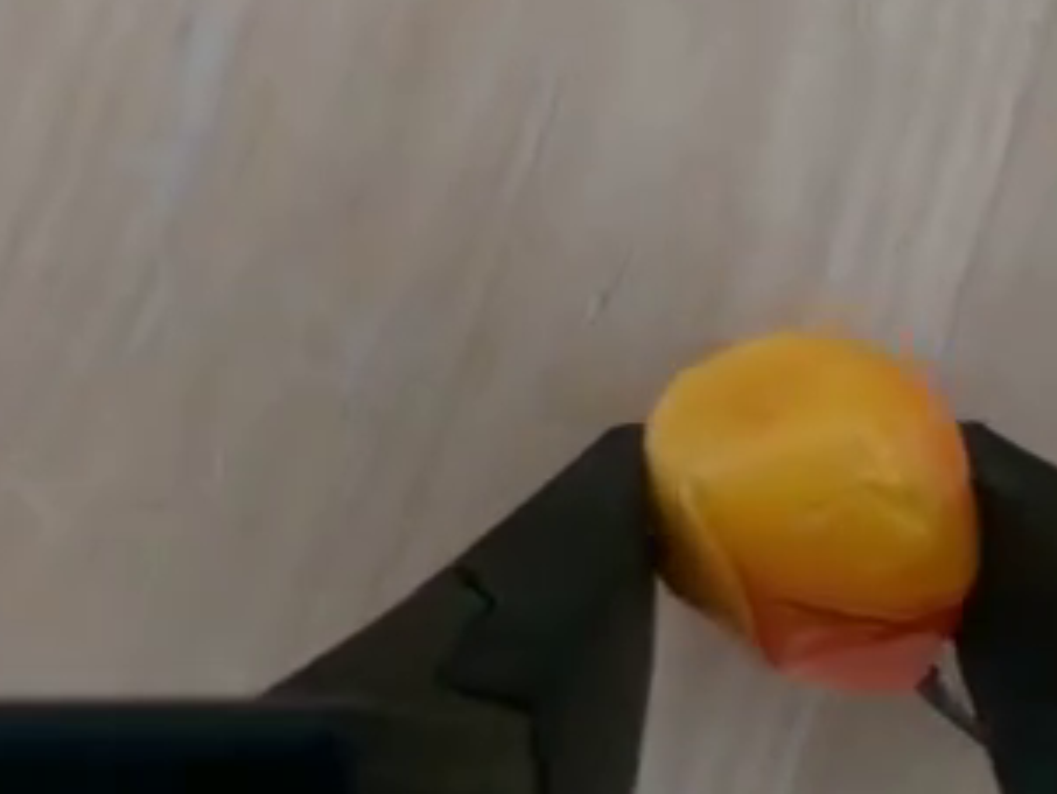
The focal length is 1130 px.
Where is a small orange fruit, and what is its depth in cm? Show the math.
Pixel: (806, 508)
Edge pixels: (810, 334), (810, 680)
Size in the image = 680 - 334 = 346 px
True size ≈ 2.8 cm
Depth = focal length · true size / size in the image = 1130 · 2.8 / 346 = 9.1 cm
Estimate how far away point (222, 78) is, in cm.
11.5
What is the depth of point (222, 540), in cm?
11.2
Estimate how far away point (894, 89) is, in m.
0.121
